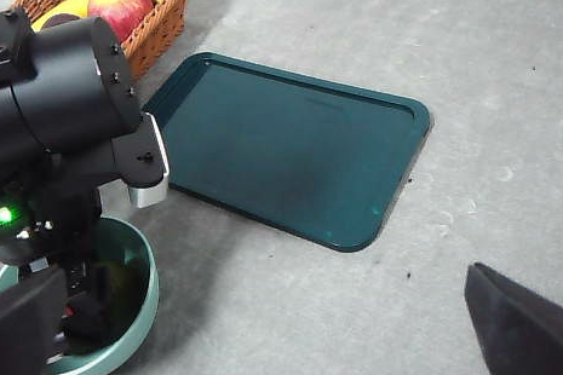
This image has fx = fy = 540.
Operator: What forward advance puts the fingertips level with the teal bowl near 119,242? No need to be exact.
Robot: About 25 centimetres, forward only.
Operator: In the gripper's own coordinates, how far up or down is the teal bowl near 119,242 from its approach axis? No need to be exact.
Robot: The gripper should go 14 centimetres down.
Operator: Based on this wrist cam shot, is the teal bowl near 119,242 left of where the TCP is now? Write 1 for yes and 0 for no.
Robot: 1
